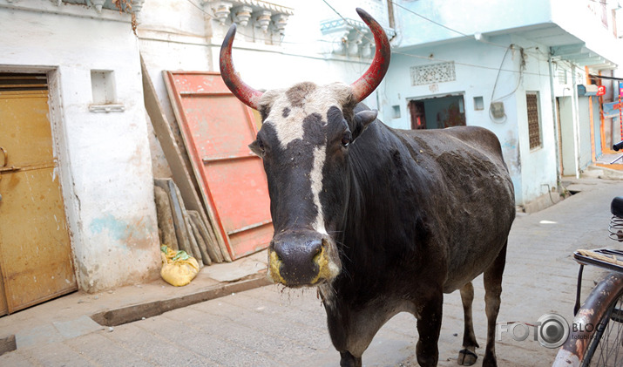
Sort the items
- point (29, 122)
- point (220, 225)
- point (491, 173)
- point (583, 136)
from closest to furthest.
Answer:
point (491, 173) → point (29, 122) → point (220, 225) → point (583, 136)

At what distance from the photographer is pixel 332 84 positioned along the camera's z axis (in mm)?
2463

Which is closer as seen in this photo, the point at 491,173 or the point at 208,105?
the point at 491,173

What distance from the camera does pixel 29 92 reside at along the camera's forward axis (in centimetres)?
547

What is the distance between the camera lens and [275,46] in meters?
8.81

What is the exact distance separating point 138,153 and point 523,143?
8293 millimetres

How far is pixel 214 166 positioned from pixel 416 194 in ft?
15.3

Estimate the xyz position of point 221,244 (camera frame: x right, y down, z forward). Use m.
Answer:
(-1.16, 0.79, 6.73)

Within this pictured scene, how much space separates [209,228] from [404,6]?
737 cm

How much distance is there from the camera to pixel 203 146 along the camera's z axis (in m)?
7.01

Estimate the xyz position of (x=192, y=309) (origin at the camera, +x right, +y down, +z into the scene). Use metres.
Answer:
(-1.22, 1.30, 5.38)

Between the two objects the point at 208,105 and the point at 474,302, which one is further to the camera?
the point at 208,105

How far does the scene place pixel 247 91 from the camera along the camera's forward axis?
2.63 meters

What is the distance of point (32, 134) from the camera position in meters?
5.52

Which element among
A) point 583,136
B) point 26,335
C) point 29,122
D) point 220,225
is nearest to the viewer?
point 26,335

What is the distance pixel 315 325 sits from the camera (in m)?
4.66

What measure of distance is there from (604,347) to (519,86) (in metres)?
9.60

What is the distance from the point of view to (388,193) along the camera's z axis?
2723mm

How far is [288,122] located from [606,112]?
23.3 meters

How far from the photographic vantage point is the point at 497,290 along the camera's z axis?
3955 millimetres

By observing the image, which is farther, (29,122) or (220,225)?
(220,225)

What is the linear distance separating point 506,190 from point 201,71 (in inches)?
197

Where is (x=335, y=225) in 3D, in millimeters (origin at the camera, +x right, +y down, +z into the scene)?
(100, 177, 2207)
